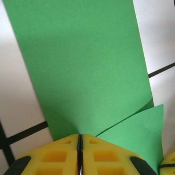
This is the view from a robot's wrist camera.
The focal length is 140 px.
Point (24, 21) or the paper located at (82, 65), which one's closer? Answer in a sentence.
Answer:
Between point (24, 21) and the paper located at (82, 65), the nearer to the camera turns out to be point (24, 21).
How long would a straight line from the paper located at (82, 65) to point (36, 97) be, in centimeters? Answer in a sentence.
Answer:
The actual distance between the paper located at (82, 65) and point (36, 97) is close to 3.7 centimeters.
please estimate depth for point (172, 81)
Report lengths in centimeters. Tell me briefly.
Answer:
The distance between the lens and point (172, 81) is 16.3 centimeters.
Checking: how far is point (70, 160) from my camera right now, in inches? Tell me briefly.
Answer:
The camera sees point (70, 160) at a depth of 2.4 inches.
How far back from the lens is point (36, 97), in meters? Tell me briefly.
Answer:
The distance from the camera to point (36, 97) is 0.080 meters.
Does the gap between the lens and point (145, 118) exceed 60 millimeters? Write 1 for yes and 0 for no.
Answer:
1
